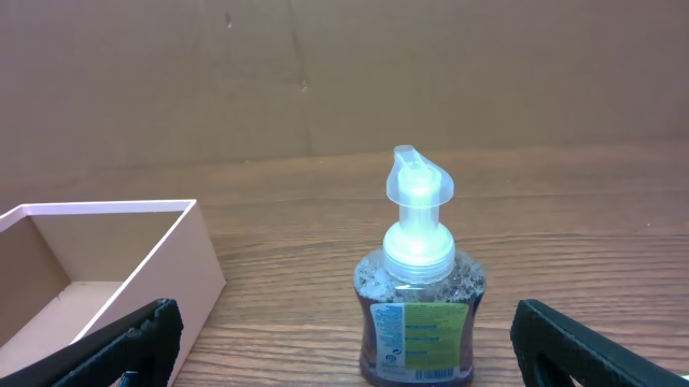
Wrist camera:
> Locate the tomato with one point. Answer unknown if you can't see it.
unknown
